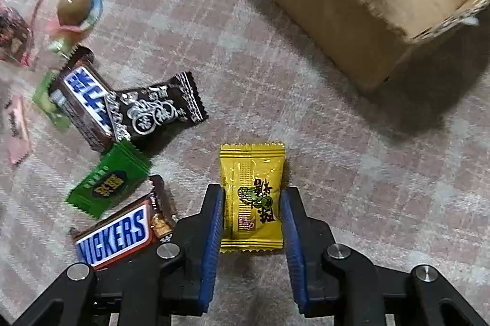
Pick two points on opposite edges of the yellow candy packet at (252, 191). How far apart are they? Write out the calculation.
Real span ≈ 4.7 cm
Edge pixels: (252, 144), (252, 250)
Span in pixels = 250 − 144 = 106 px
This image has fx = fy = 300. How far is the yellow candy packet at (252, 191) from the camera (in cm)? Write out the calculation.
Depth = focal length × real span / span in pixels = 300 × 4.7 / 106 = 13.3 cm
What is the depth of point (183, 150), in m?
0.150
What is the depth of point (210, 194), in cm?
10.8
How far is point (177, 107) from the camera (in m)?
0.145
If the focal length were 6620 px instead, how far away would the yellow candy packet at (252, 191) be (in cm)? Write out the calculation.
Depth = focal length × real span / span in pixels = 6620 × 4.7 / 106 = 293.5 cm
